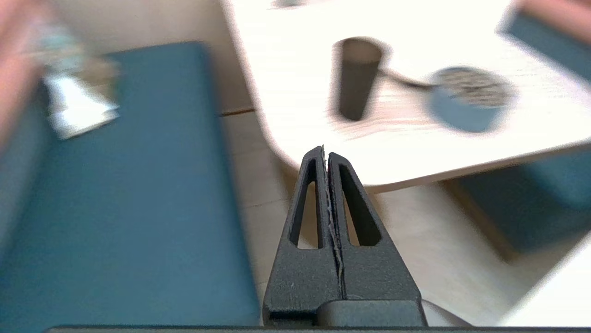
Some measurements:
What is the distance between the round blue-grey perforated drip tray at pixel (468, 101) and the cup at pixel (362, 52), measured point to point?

0.188 m

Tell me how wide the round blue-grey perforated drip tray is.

0.115 m

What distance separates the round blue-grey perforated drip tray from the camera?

0.477 m

